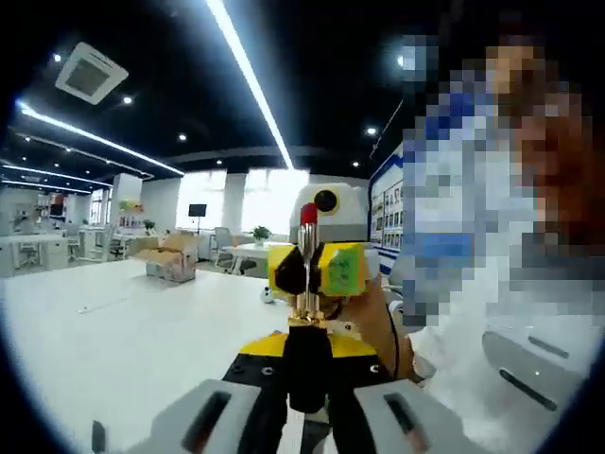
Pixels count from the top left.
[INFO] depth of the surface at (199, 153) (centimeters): 421
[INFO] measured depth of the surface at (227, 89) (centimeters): 215
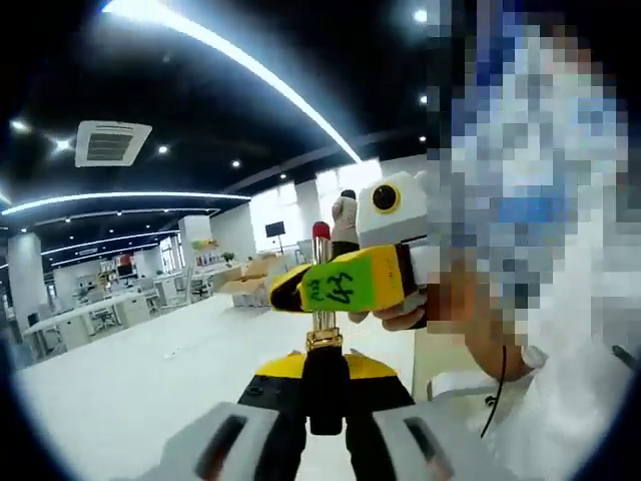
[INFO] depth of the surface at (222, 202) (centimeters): 584
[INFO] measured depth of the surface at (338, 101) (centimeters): 256
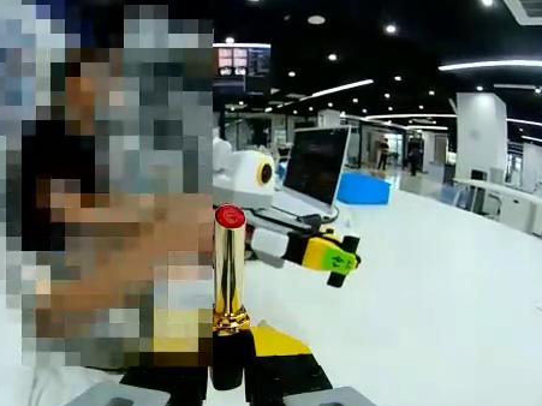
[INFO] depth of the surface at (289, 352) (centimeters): 8
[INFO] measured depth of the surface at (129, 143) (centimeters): 7
